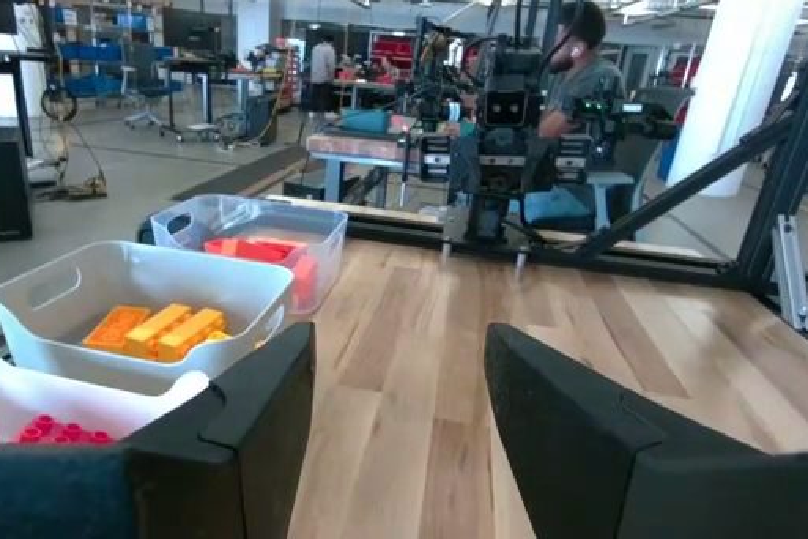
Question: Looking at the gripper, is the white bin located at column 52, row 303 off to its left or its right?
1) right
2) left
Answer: 2

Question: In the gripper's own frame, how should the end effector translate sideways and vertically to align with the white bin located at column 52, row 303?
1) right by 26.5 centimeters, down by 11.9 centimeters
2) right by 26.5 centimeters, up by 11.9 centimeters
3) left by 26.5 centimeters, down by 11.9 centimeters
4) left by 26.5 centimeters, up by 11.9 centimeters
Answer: 3

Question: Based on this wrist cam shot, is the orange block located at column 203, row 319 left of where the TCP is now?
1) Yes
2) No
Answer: 1

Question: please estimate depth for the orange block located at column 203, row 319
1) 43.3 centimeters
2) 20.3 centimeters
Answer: 1

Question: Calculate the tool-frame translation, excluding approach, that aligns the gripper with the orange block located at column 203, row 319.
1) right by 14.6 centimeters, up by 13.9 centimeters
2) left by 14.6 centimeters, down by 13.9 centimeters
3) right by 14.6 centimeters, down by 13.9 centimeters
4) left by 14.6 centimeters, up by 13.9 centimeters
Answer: 2

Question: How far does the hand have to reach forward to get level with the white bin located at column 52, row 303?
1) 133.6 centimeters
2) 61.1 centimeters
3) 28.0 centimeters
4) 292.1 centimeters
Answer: 3

